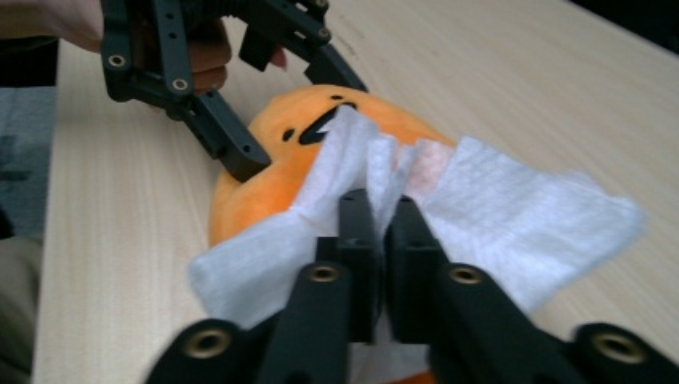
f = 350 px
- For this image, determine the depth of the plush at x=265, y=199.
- 4.7in.
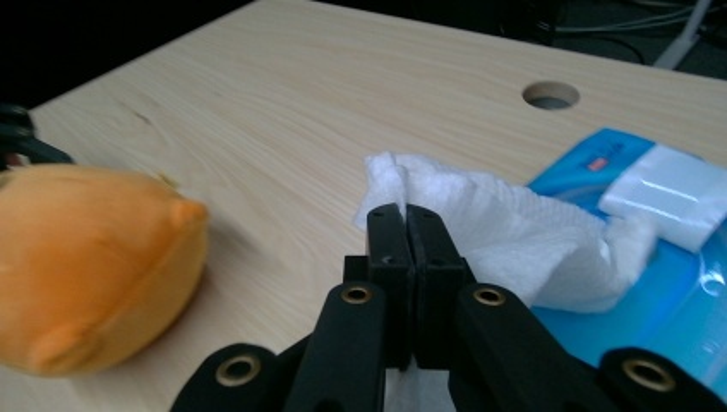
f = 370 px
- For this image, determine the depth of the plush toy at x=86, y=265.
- 7.1in.
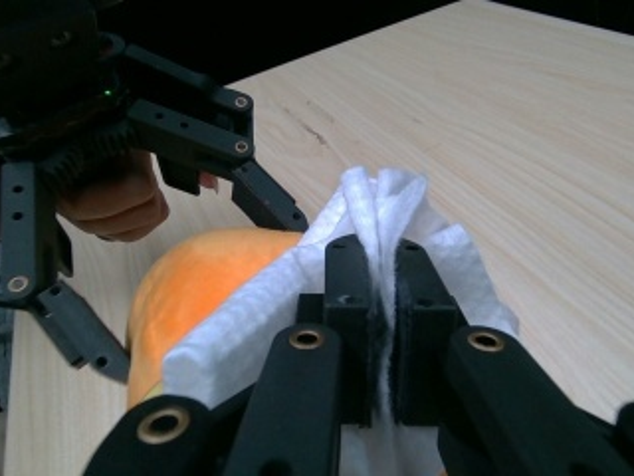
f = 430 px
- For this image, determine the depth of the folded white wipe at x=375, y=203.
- 4.1in.
